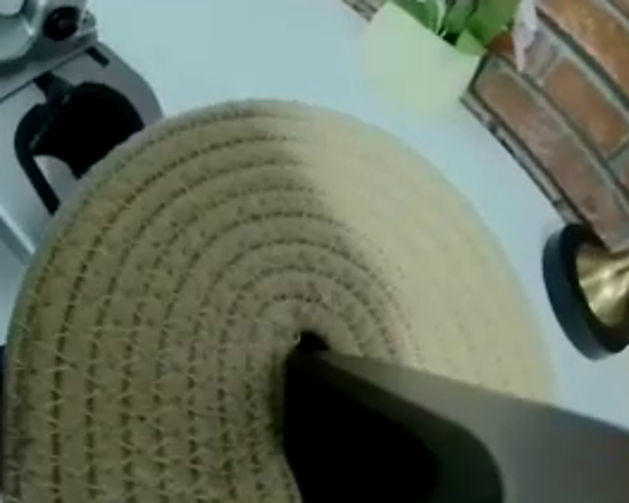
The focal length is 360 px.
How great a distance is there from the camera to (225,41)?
0.335 m

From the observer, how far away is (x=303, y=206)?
0.369ft

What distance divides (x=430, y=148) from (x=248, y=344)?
33.0 centimetres

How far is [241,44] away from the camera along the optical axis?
0.342 meters

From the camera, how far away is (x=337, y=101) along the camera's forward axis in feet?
1.163

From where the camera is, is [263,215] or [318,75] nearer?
[263,215]

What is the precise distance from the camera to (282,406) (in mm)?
108

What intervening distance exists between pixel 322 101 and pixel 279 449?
31.5 centimetres

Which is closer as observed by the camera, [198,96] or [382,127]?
[198,96]

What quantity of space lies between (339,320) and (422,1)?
0.327 m

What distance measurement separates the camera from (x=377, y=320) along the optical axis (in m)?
0.123

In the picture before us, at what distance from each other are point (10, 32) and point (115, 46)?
0.220 meters

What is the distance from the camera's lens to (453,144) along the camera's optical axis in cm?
39.8

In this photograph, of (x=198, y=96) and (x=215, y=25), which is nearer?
(x=198, y=96)

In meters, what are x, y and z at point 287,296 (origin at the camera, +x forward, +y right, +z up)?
(0.111, -0.008, -0.013)

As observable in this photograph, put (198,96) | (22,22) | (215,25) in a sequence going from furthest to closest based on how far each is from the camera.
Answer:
(215,25) → (198,96) → (22,22)

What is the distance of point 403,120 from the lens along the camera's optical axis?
1.254 feet

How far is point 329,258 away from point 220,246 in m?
0.035

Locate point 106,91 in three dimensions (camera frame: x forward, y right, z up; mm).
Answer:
(147, -100, 80)

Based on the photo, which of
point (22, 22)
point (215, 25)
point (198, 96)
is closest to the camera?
point (22, 22)

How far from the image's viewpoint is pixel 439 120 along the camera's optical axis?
408mm

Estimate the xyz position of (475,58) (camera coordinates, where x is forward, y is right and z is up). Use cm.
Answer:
(34.8, 17.3, 17.8)

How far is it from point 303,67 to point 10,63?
1.016 ft
